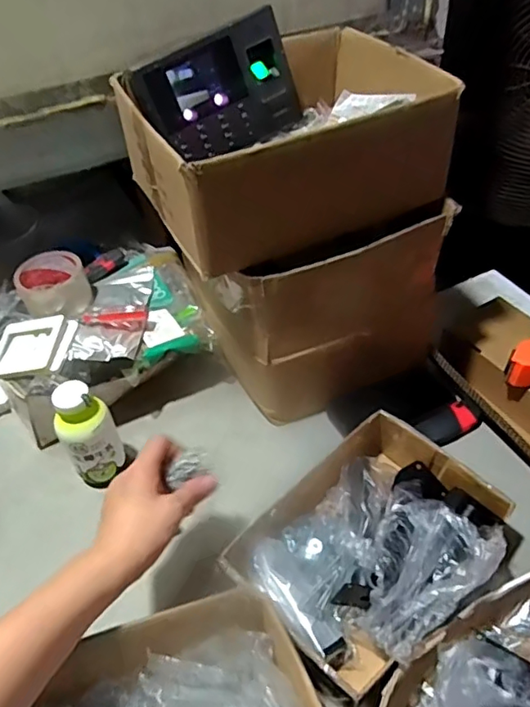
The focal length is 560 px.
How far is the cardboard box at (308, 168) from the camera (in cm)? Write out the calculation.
Opposite edges: (131, 166), (463, 91)
Real size ≈ 38.4 cm
Size in pixels = √((463 - 131)² + (166 - 91)²) = 340 px
Depth = focal length · real size / size in pixels = 560 · 38.4 / 340 = 63.2 cm
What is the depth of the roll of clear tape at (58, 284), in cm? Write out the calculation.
Opposite edges: (13, 285), (90, 285)
Real size ≈ 10.5 cm
Size in pixels = 90 - 13 = 77 px
Depth = focal length · real size / size in pixels = 560 · 10.5 / 77 = 76.4 cm
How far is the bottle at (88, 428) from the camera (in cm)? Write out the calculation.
Opposite edges: (63, 382), (111, 481)
Real size ≈ 12.7 cm
Size in pixels = √((111 - 63)² + (481 - 382)²) = 110 px
Depth = focal length · real size / size in pixels = 560 · 12.7 / 110 = 64.7 cm
